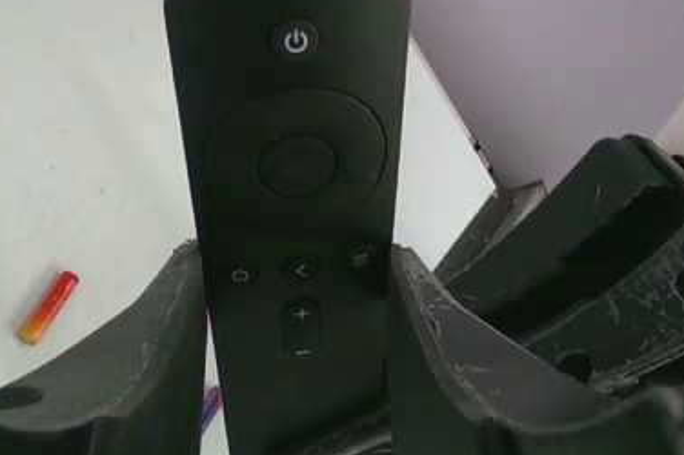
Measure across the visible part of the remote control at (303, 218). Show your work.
Actual size ≈ 3.9 cm
Edges: (199, 234), (393, 205)
Size in the image = √((393 − 199)² + (234 − 205)²) = 196 px
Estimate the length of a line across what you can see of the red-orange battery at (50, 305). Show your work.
Actual size ≈ 4.3 cm
Edges: (25, 341), (74, 273)
Size in the image = √((74 − 25)² + (341 − 273)²) = 84 px
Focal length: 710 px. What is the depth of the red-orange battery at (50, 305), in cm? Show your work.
Depth = focal length × actual size / size in the image = 710 × 4.3 / 84 = 36.3 cm
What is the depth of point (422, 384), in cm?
9.3
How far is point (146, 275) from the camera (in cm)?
43.5
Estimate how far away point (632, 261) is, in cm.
18.9
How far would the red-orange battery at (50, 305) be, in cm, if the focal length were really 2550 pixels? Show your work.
Depth = focal length × actual size / size in the image = 2550 × 4.3 / 84 = 130.5 cm
